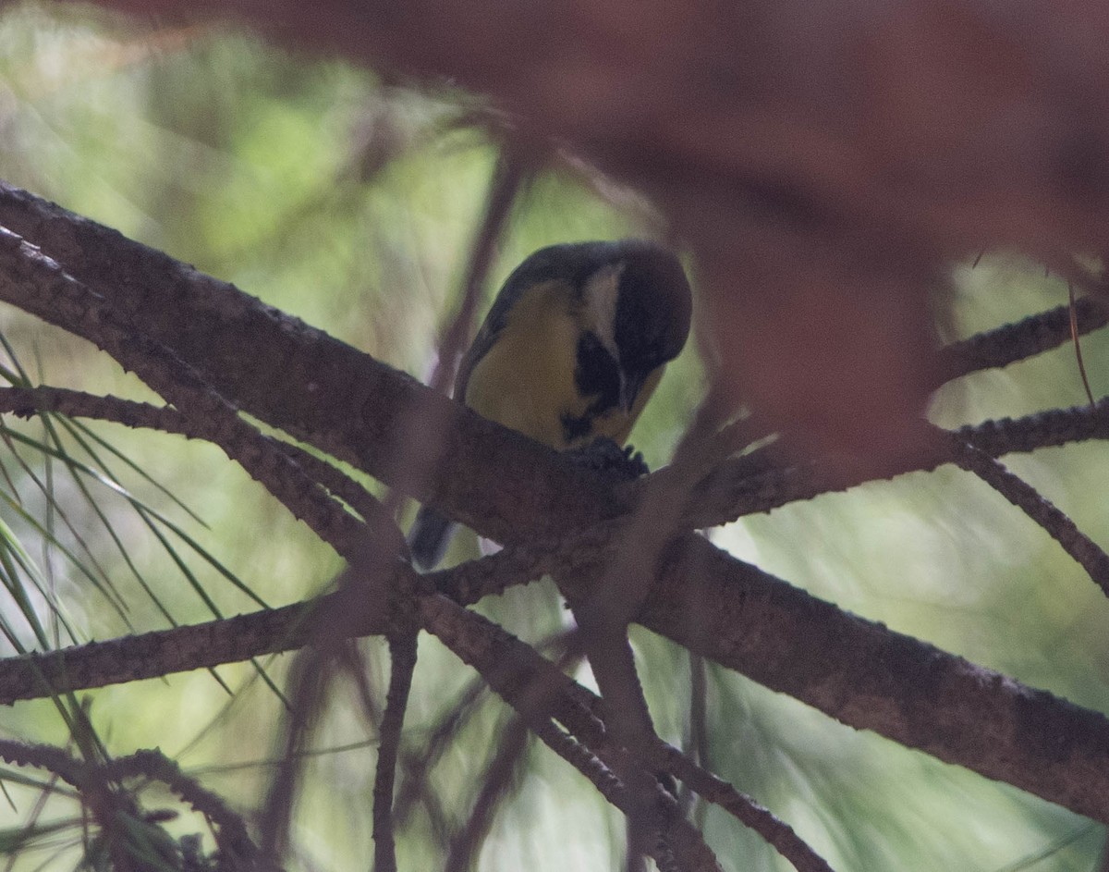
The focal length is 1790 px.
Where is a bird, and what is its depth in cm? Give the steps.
Location: (571, 351)
Edges: (408, 542), (664, 249)
Span in the image = √((664 - 408)² + (542 - 249)²) = 389 px
Actual span ≈ 10.5 cm
Depth = focal length · actual span / span in the image = 1790 · 10.5 / 389 = 48.3 cm
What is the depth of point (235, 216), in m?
0.363
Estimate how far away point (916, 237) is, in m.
0.236
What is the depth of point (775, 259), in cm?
23.8
